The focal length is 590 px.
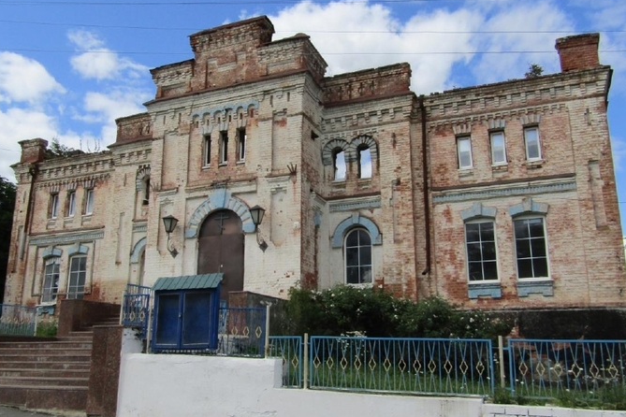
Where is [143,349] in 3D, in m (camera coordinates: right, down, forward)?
(-3.33, 2.77, 11.56)

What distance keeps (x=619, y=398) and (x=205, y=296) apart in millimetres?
7027

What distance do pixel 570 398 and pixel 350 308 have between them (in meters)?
6.98

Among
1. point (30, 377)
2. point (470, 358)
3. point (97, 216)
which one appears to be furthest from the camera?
point (97, 216)

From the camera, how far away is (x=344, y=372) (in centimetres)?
982

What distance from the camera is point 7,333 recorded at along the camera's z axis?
15.7 metres

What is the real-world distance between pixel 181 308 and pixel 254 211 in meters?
6.29

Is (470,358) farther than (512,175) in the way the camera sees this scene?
No

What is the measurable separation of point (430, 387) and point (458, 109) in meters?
11.1

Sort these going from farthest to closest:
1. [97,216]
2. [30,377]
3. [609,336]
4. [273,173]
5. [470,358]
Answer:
[97,216] > [273,173] > [609,336] > [30,377] > [470,358]

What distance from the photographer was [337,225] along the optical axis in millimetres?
18365

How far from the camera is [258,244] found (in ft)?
56.1

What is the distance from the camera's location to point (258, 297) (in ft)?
45.3

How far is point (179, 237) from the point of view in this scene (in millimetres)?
18243

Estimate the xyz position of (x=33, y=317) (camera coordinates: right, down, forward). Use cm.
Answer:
(-809, 315, 1698)

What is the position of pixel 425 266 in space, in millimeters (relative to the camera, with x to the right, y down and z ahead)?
(3266, 1674, 17196)

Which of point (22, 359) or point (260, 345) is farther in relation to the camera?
point (22, 359)

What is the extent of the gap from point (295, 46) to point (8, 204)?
1775cm

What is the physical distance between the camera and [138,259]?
69.6ft

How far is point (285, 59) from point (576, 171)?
9190mm

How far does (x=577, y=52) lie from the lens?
56.9 feet

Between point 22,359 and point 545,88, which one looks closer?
point 22,359

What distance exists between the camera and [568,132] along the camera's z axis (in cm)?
1684
